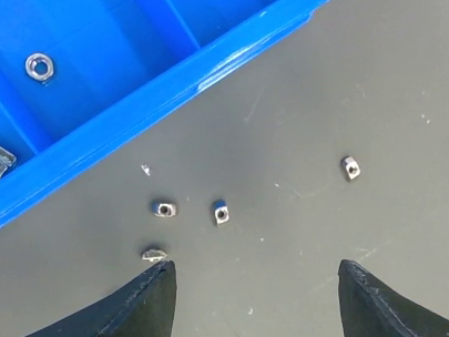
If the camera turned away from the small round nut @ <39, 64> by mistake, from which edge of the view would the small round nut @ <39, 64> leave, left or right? Left.
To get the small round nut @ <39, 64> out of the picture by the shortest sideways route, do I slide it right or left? Left.
